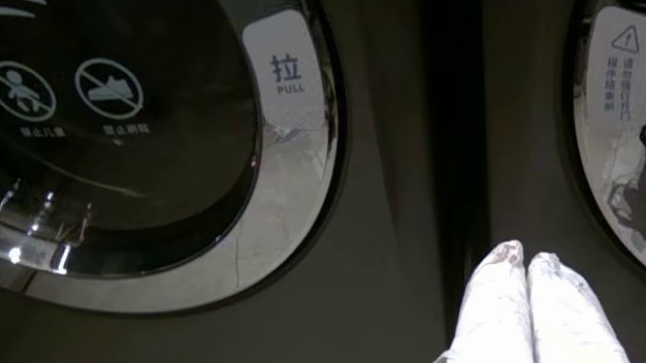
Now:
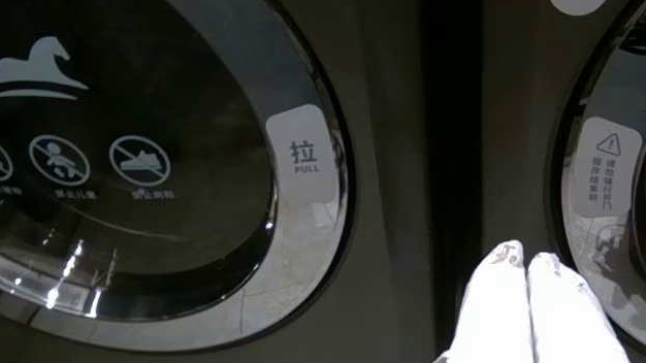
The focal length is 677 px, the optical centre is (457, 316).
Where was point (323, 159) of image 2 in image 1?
[308, 76]
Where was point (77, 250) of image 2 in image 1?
[47, 202]
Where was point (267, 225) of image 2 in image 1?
[253, 160]
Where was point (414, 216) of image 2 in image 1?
[412, 145]
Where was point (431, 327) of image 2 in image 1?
[438, 279]
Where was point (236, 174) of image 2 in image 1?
[215, 100]
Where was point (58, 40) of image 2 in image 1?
out of view
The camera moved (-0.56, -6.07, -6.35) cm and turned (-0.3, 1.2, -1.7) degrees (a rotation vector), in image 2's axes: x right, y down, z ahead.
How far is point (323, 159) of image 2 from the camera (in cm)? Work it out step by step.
Match in image 1: (308, 76)
Lens distortion: small
With the camera's turn undone = (308, 76) rotated by (0.3, -1.2, 1.7) degrees = (300, 66)
Disparity in y = 66 − 159 = -93 px
Pixels from centre = 66 − 316 = -250 px
Depth = (focal length × move down − pixels from centre × move ahead) / disparity = (677 × (-6.07) − (-250) × (-6.35)) / (-93) = (-4109.39 − 1587.5) / (-93) = -5696.89 / (-93) = 61.3 cm
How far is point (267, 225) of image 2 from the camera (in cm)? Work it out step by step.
Match in image 1: (253, 160)
Lens distortion: small
With the camera's turn undone = (253, 160) rotated by (0.3, -1.2, 1.7) degrees = (242, 149)
Disparity in y = 149 − 225 = -76 px
Pixels from centre = 149 − 316 = -167 px
Depth = (focal length × move down − pixels from centre × move ahead) / disparity = (677 × (-6.07) − (-167) × (-6.35)) / (-76) = (-4109.39 − 1060.45) / (-76) = -5169.84 / (-76) = 68.0 cm
